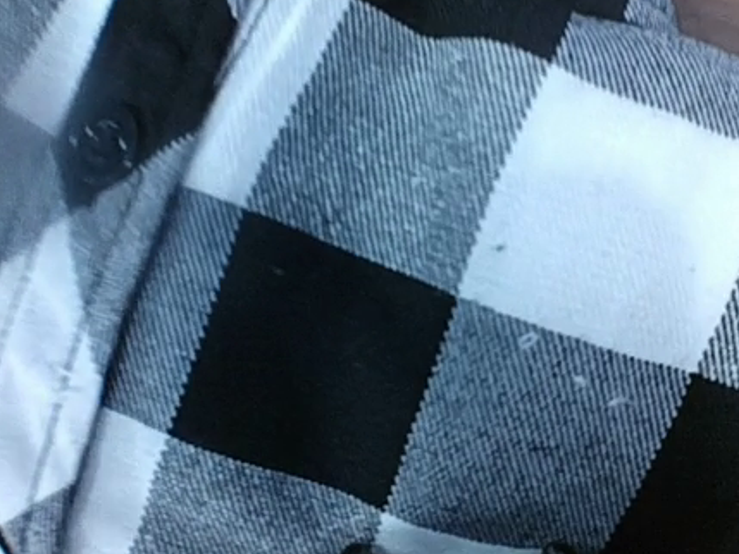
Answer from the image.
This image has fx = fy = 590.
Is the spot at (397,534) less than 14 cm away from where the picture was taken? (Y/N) Y
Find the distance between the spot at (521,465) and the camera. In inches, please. 3.3 in
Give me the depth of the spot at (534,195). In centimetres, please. 8.5 cm
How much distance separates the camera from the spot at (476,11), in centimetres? 8.9 cm
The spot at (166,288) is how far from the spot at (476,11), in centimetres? 7.0 cm
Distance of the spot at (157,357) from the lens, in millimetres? 97 mm
